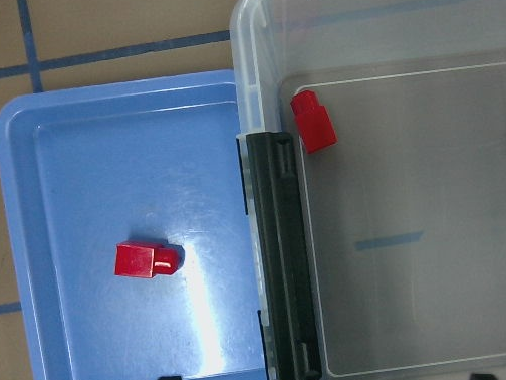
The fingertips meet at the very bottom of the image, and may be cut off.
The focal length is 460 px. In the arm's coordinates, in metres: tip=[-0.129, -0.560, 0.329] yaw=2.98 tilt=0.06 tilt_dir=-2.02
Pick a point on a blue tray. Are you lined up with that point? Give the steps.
Blue tray: at (107, 165)
Where the gripper would land: (307, 282)
Offset right in the picture ≈ -0.197 m
Offset up in the picture ≈ 0.091 m
Picture right, in the arm's axes = (cos(yaw), sin(yaw)) = (cos(2.98), sin(2.98)) = (-0.987, 0.161)
Picture up, in the arm's axes = (-sin(yaw), cos(yaw)) = (-0.161, -0.987)
Move = offset right * picture right + offset up * picture up = -0.197 * (-0.987, 0.161) + 0.091 * (-0.161, -0.987) = (0.180, -0.122) m
Goal = tip + move = (-0.129, -0.560) + (0.180, -0.122) = (0.051, -0.682) m
Length of the move = sqrt(0.180^2 + (-0.122)^2) = 0.217 m
Lined up (within 0.02 m)? 0.217 >= 0.02, so no
